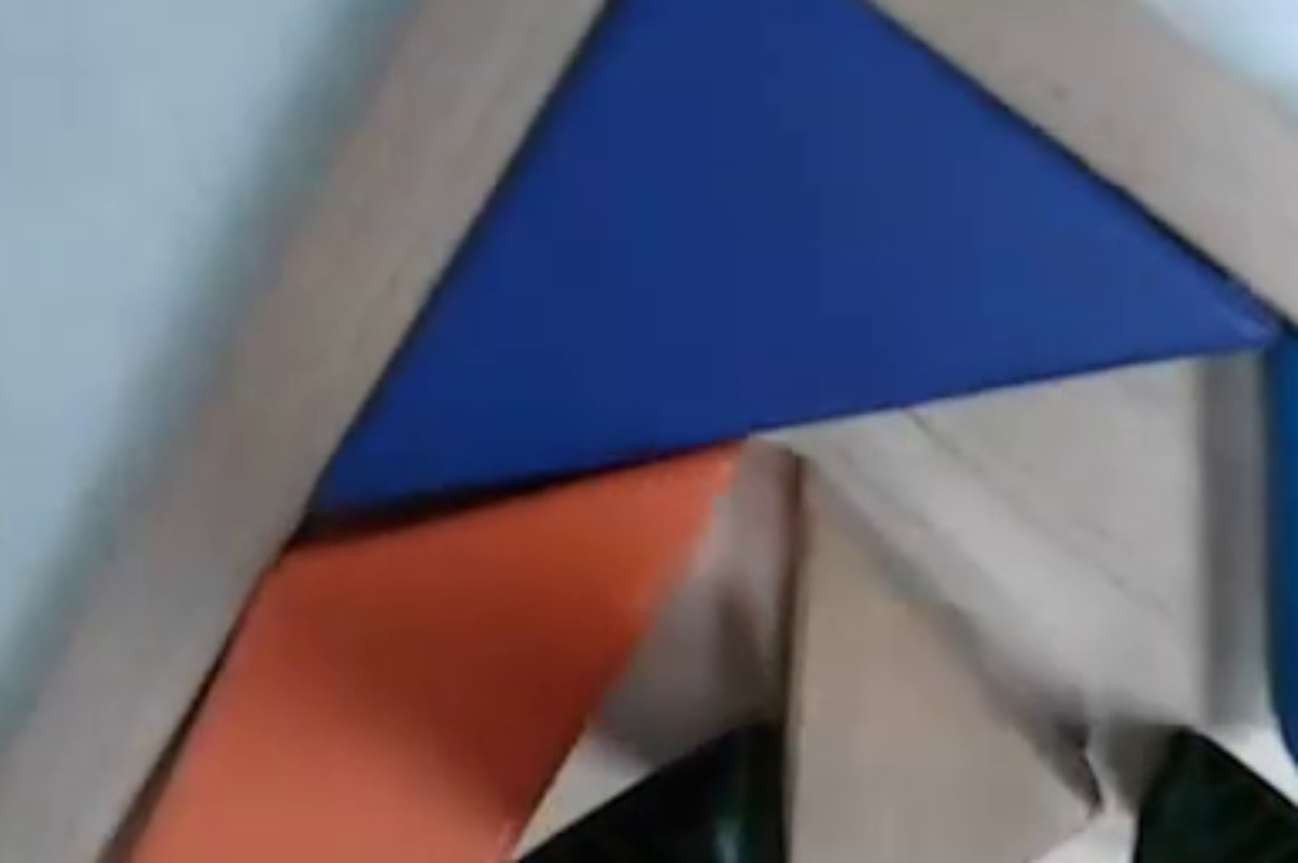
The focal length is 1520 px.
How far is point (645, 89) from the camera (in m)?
0.099
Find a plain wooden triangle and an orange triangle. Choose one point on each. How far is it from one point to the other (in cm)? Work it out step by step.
Plain wooden triangle: pixel (905, 733), depth: about 12.1 cm
Orange triangle: pixel (399, 733), depth: about 11.7 cm
Gap in the image plane: about 3.9 cm
Depth gap = 12.1 - 11.7 = 0.4 cm
Straight-line distance = sqrt(gap in the image plane^2 + depth gap^2) = sqrt(3.9^2 + 0.4^2) = 3.9 cm
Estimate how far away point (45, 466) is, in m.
0.118
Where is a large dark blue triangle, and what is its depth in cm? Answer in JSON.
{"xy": [753, 227], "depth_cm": 10.3}
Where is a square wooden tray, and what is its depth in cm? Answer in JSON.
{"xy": [177, 568], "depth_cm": 11.3}
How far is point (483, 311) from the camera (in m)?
0.104
